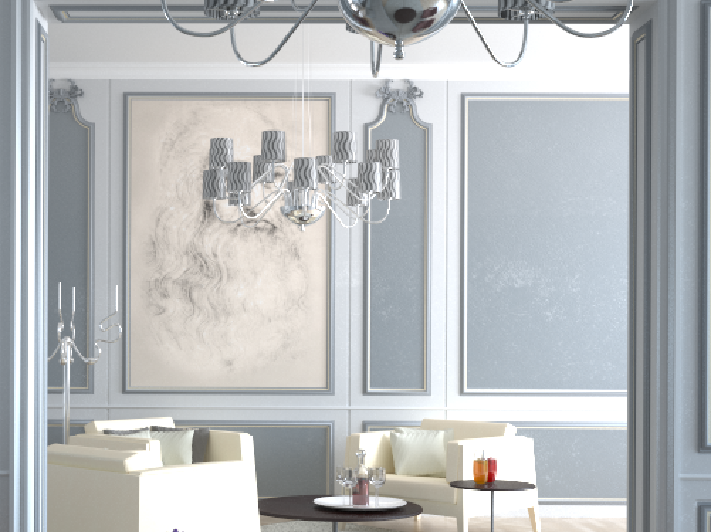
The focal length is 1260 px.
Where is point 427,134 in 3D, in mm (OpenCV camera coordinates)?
(433, -798, 7787)

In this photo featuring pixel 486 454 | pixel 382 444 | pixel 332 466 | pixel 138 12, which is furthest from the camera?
pixel 332 466

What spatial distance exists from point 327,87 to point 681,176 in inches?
153

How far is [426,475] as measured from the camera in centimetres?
712

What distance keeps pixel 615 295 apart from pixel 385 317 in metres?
1.40

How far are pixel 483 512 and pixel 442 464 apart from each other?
1.61 ft

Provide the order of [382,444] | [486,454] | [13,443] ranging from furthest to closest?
[382,444] → [486,454] → [13,443]

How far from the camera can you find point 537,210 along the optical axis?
25.7 feet

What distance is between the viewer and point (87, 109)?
7.63 meters

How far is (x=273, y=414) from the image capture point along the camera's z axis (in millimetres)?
7629

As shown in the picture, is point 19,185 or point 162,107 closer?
point 19,185

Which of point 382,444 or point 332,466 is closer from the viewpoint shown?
point 382,444

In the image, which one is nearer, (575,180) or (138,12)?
(138,12)

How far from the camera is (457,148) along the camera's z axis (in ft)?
25.6

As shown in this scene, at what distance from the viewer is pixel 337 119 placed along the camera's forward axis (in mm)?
7757

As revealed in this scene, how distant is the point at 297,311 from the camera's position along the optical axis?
7675 millimetres

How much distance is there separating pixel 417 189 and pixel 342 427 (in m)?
1.52

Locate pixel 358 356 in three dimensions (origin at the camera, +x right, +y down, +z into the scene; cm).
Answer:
(2, 55, 769)

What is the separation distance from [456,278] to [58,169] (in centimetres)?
251

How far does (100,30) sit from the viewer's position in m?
6.77

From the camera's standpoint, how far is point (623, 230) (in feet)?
25.8

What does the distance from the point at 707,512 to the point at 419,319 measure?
3723 millimetres

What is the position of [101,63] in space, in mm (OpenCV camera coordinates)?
(-1535, -1228, 7573)
